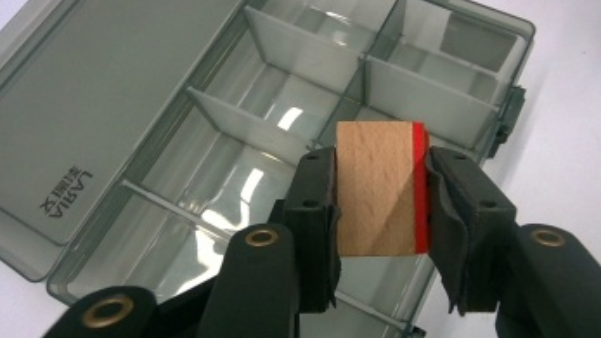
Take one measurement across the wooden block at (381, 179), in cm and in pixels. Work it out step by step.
Real span ≈ 3.2 cm
Edges: (381, 122), (381, 255)
Span in the image = 255 - 122 = 133 px
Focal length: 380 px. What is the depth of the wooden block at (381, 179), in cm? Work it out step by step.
Distance = focal length * real span / span in the image = 380 * 3.2 / 133 = 9.1 cm
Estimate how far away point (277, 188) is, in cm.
19.3
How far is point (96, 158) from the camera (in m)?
0.195
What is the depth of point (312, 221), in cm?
7.2
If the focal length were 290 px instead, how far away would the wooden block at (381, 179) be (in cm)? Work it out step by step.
Distance = focal length * real span / span in the image = 290 * 3.2 / 133 = 7.0 cm
